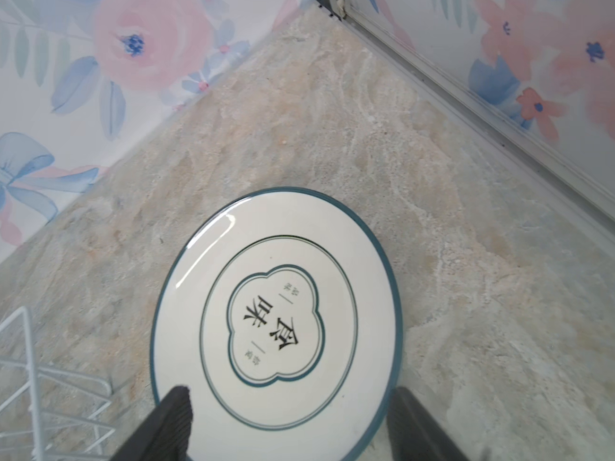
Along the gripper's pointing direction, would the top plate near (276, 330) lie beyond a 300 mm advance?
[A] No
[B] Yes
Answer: [A]
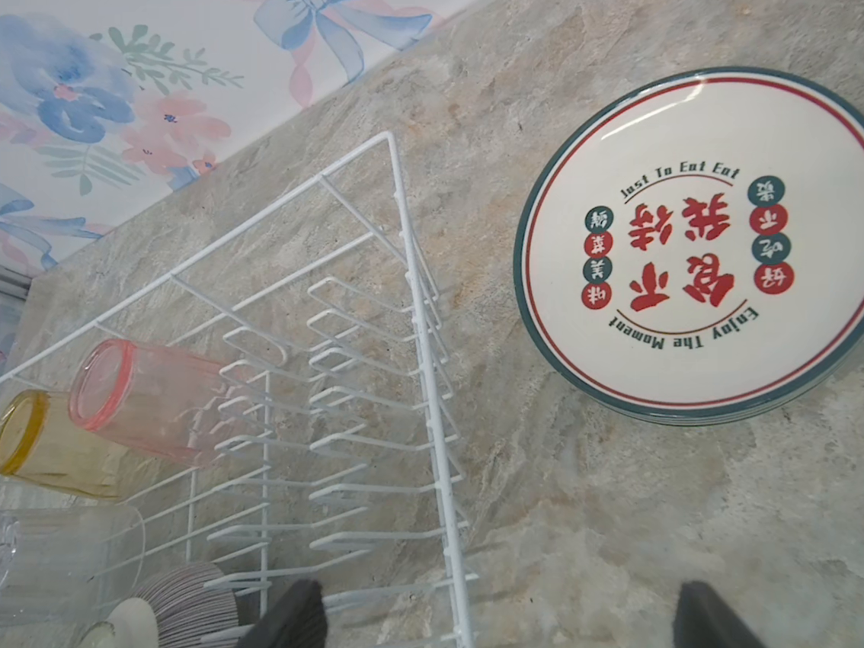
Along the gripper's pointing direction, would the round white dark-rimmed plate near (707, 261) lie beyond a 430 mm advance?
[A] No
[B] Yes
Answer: [A]
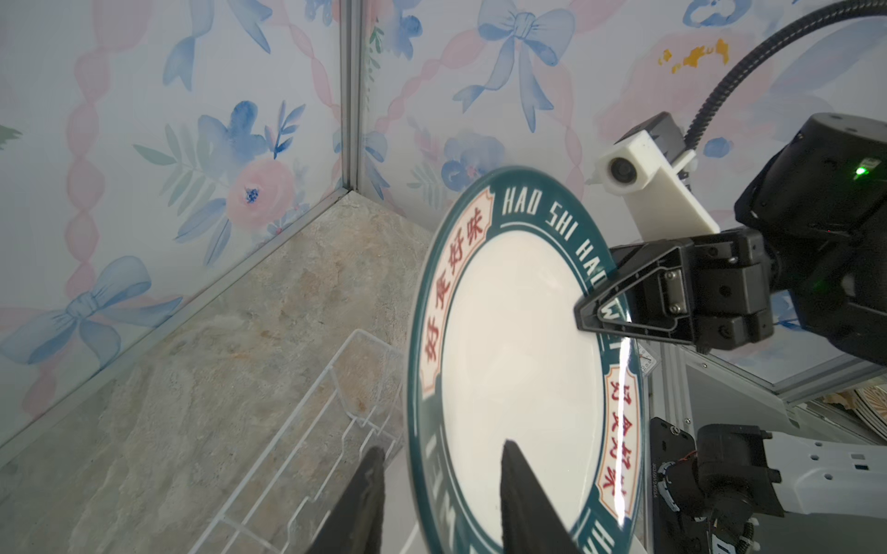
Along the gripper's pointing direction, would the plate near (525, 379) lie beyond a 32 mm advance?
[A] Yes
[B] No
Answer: [A]
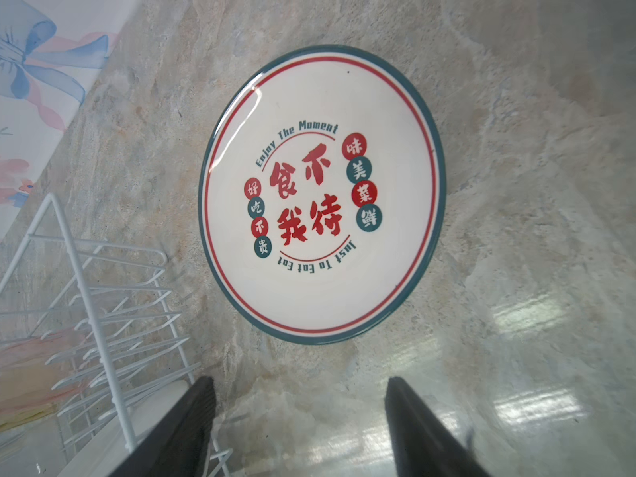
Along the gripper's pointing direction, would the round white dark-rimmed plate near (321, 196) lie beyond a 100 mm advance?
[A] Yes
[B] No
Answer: [A]
